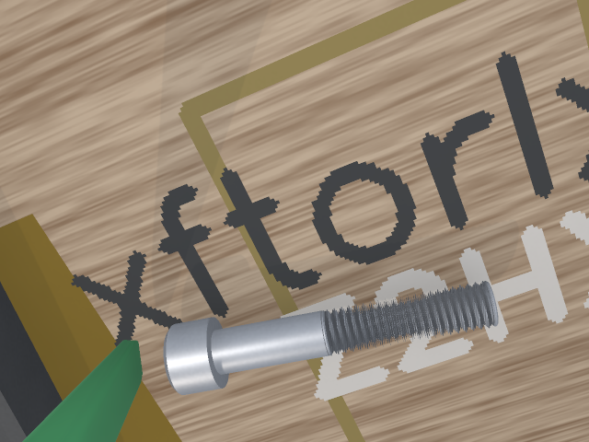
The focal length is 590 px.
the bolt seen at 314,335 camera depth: 0.123 meters.
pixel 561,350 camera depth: 0.136 meters.
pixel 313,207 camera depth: 0.125 meters.
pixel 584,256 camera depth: 0.126 meters.
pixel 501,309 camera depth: 0.132 meters.
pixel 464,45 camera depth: 0.111 meters.
